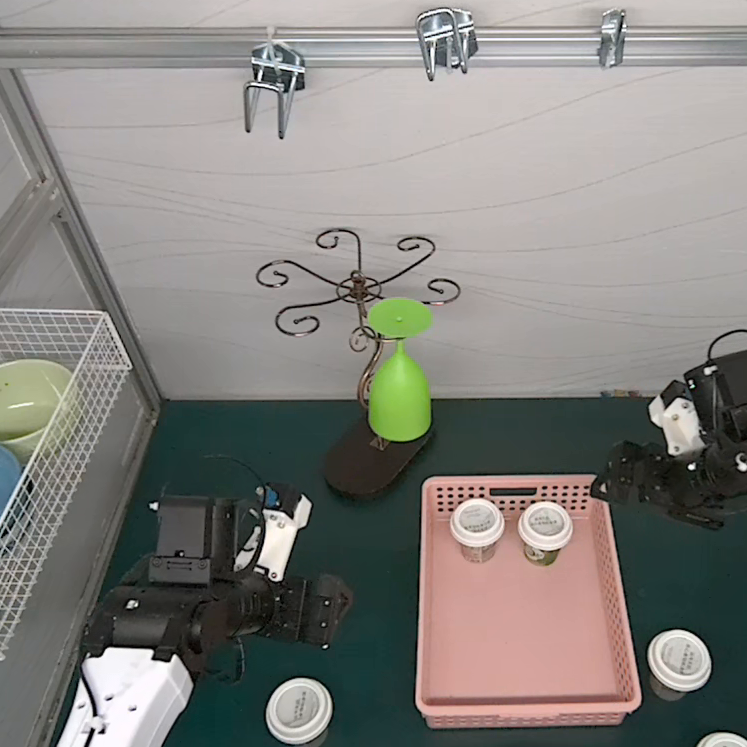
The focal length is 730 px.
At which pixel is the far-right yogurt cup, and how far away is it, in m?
(545, 526), 0.997 m
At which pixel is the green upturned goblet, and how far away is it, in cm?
(396, 417), 93.2 cm
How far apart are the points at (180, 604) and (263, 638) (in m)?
0.167
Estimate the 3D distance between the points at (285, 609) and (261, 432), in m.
0.573
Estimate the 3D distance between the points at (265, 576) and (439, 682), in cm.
31.8
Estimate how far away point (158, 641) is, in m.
0.514
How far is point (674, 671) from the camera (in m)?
0.852
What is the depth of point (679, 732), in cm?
89.3
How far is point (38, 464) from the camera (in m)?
0.649
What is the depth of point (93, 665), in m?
0.501
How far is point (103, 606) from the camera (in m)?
0.533
